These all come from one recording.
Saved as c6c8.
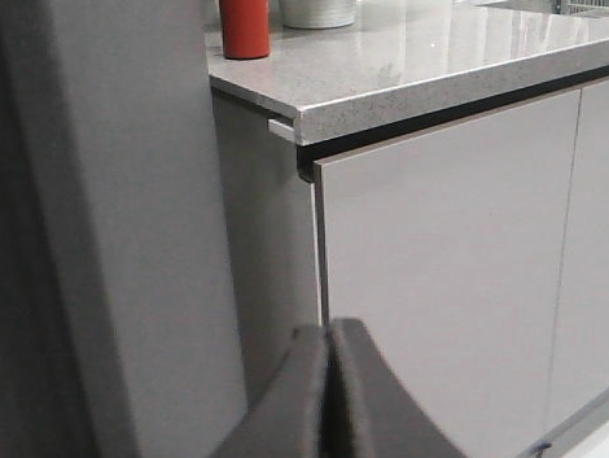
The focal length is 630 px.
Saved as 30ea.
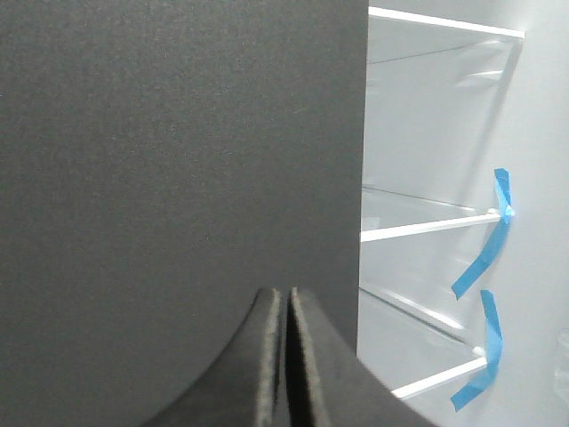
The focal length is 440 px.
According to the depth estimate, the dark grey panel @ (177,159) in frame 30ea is 0.302 m from the camera.
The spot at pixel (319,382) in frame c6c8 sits 0.092 m from the camera.
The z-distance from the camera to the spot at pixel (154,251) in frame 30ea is 0.304 m.
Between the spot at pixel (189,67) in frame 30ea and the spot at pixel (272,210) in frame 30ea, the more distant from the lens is the spot at pixel (272,210) in frame 30ea.
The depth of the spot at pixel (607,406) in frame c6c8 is 1.563 m.
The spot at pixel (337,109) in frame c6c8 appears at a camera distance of 0.723 m.
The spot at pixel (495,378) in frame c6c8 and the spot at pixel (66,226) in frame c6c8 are 1.012 m apart.
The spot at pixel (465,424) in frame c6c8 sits 1.135 m from the camera.
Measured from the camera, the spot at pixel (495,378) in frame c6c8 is 1.136 m away.
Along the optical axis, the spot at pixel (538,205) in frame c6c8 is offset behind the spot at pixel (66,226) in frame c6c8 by 0.762 m.
